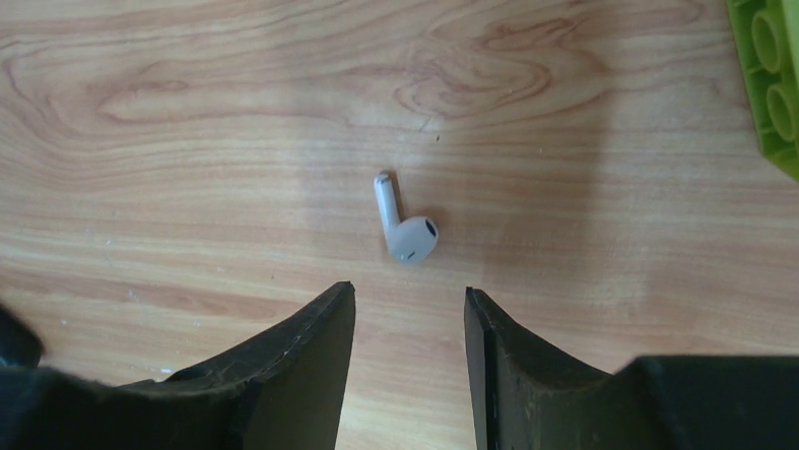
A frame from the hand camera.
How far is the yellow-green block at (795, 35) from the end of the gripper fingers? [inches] Approximately 4.6 inches.
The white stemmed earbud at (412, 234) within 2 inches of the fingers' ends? yes
